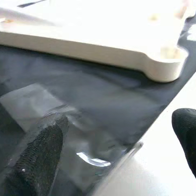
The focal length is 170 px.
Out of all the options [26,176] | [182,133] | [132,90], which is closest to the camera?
[26,176]

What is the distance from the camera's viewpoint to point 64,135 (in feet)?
0.327

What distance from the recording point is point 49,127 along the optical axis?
80 millimetres

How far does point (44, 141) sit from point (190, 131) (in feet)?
0.230

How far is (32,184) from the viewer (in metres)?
0.060

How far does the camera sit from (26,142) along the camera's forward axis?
0.227 ft

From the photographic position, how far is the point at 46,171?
0.070m

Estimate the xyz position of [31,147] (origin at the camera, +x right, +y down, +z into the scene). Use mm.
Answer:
(-26, 19, 67)

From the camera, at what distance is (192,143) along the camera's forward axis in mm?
79

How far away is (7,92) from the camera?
0.710 feet

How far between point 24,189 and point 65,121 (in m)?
0.045

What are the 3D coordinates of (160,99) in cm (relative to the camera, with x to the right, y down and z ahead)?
(6.9, 0.2, 17.8)

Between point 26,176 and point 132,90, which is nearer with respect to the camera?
point 26,176

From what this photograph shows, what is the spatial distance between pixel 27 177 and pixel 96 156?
8.2 cm

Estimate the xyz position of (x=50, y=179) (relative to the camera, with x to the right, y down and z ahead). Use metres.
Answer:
(-0.021, 0.036, 0.074)

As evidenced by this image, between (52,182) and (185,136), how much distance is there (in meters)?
0.071

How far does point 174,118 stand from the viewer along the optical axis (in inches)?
3.84

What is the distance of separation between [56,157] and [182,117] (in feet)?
0.232

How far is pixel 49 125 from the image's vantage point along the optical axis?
81mm

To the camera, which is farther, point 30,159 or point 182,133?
point 182,133

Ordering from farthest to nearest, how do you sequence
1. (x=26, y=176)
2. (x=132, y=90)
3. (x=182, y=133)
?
1. (x=132, y=90)
2. (x=182, y=133)
3. (x=26, y=176)
